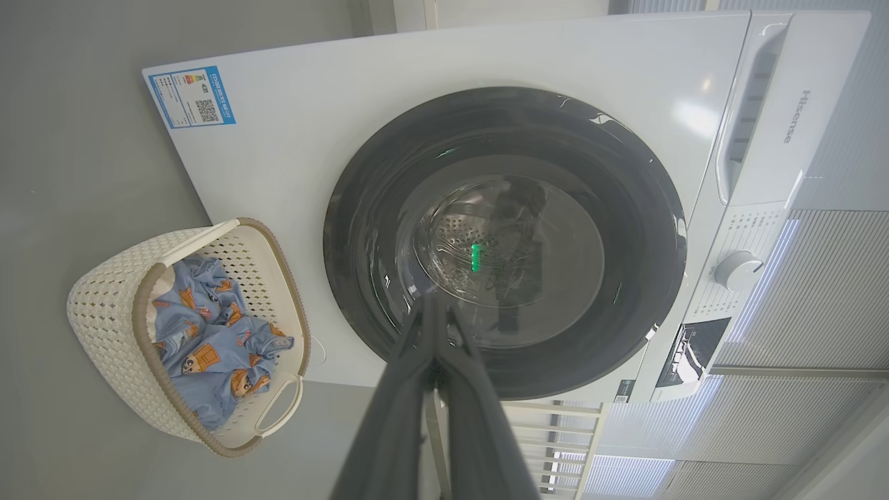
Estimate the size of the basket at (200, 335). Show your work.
Actual span: about 29.5 cm
Endpoints: (152, 239), (255, 446)
Apparent span = sqrt((255 - 152)^2 + (446 - 239)^2) = 231 px
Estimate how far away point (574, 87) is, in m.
0.357
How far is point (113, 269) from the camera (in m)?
0.355
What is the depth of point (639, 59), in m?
0.331
